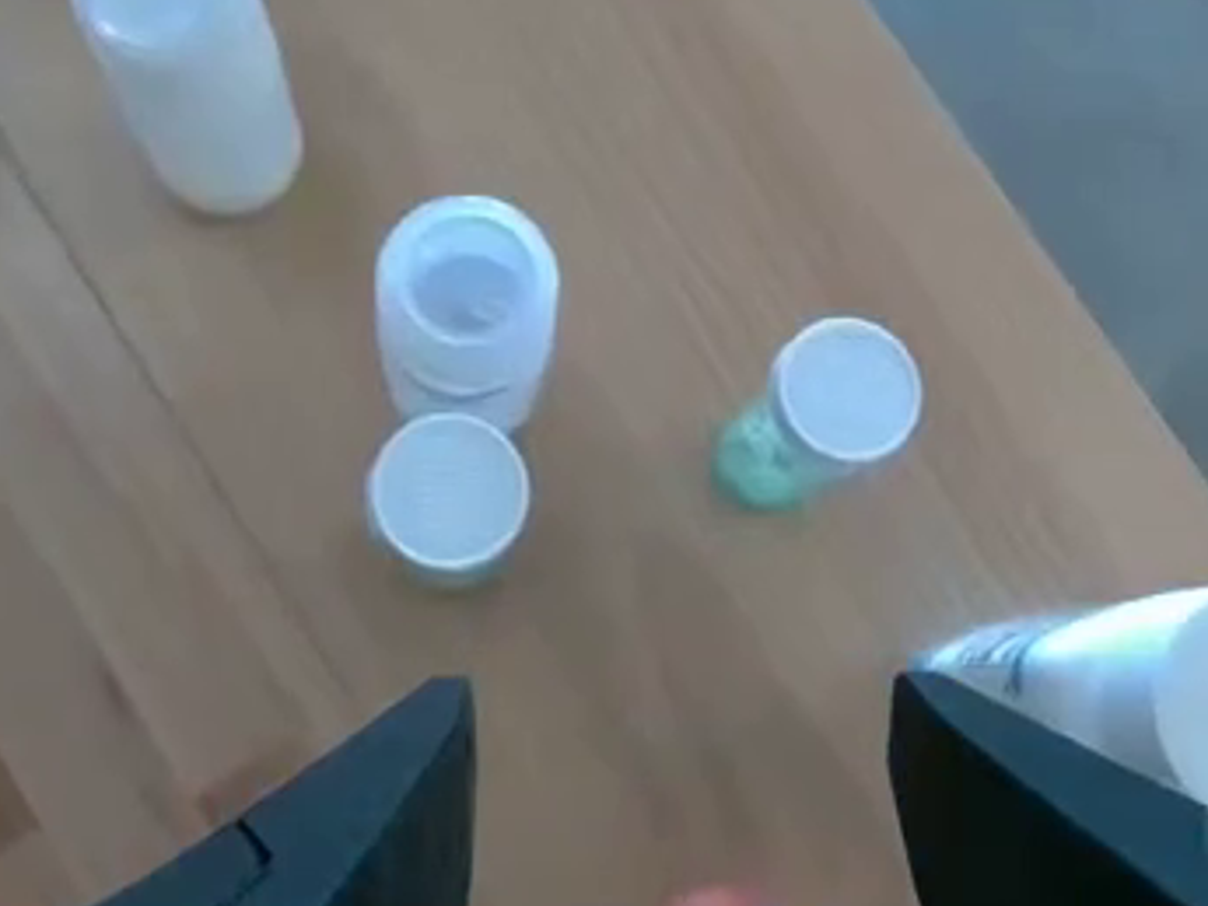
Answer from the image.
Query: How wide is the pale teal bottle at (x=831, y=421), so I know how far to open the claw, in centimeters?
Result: 2 cm
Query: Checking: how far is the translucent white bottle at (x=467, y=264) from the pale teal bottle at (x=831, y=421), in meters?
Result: 0.07 m
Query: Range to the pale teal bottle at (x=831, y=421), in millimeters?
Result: 198 mm
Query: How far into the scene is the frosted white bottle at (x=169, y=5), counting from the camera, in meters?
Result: 0.20 m
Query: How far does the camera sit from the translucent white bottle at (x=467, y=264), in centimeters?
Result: 20 cm
